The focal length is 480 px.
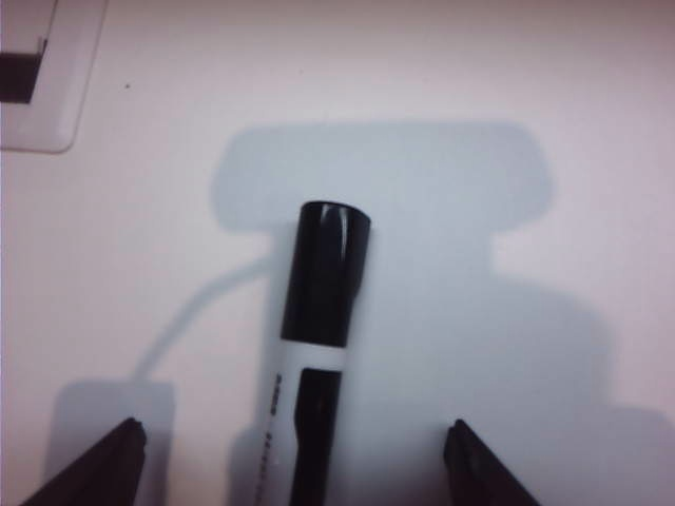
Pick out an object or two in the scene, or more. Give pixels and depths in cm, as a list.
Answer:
- marker [317, 348]: 10.1 cm

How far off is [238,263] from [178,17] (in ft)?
0.245

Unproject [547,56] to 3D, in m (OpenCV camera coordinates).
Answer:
(0.053, -0.050, 0.124)

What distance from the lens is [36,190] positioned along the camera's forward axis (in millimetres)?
133

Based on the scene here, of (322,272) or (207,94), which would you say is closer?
(322,272)

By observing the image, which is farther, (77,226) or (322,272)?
(77,226)

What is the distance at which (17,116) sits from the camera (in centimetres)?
13.8

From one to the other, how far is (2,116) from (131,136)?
41mm

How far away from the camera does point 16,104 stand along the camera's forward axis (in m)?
0.139

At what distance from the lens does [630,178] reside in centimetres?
11.6

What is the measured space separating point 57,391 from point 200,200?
0.060 metres

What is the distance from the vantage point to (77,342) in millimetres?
124

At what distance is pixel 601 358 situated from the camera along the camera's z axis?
0.110 metres

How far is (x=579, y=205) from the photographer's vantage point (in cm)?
11.7

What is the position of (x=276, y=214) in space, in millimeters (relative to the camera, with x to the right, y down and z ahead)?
(-17, -10, 124)

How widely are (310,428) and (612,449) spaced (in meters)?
0.067

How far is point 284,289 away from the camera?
0.396ft
